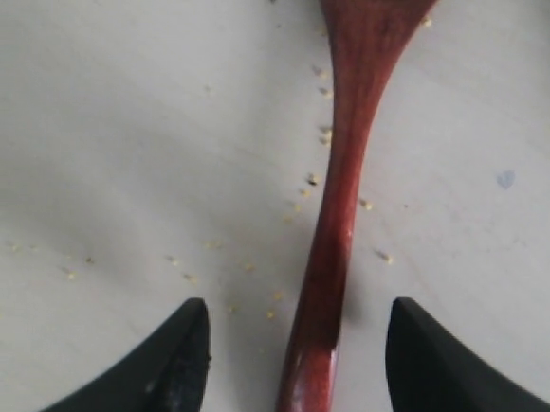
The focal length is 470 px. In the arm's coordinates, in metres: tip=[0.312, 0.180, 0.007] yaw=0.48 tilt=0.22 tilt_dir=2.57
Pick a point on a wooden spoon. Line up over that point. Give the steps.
Wooden spoon: pixel (370, 30)
Spot straight below the gripper: (302, 315)
Gap right in the picture ≈ 0.016 m
Gap up in the picture ≈ 0.075 m
Picture right, in the arm's axes = (cos(yaw), sin(yaw)) = (cos(0.48), sin(0.48)) = (0.887, 0.462)
Picture up, in the arm's axes = (-sin(yaw), cos(yaw)) = (-0.462, 0.887)
Move = gap right * picture right + gap up * picture up = 0.016 * (0.887, 0.462) + 0.075 * (-0.462, 0.887) = (-0.020, 0.074) m
Goal = tip + move = (0.312, 0.180) + (-0.020, 0.074) = (0.292, 0.254) m
Length of the move = sqrt((-0.020)^2 + 0.074^2) = 0.077 m
Already lined up (within 0.02 m)? 0.077 >= 0.02, so no
